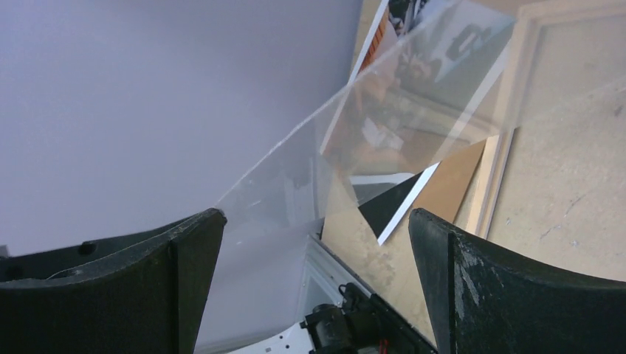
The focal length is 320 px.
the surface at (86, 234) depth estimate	23 inches
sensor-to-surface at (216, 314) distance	30 inches
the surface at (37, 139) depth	20 inches
